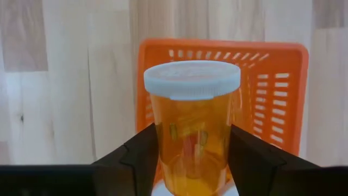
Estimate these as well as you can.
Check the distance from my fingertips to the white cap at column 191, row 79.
4.8 centimetres
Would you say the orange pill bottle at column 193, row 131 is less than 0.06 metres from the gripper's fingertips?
Yes
